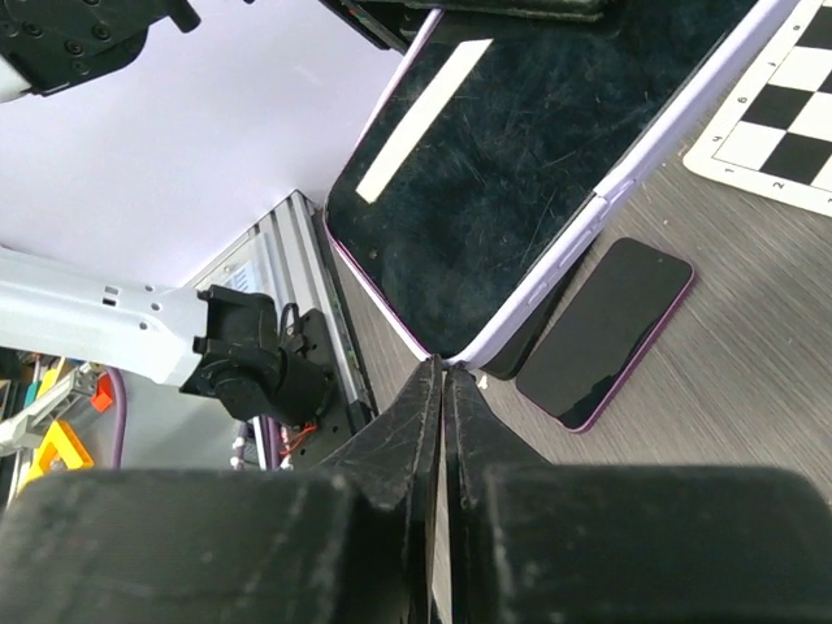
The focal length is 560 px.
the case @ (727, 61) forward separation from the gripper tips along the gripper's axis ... 3 cm.
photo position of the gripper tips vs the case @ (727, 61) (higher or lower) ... Lower.
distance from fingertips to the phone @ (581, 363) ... 28 cm.
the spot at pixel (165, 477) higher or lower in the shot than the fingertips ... Lower.
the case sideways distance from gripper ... Right: 6 cm.
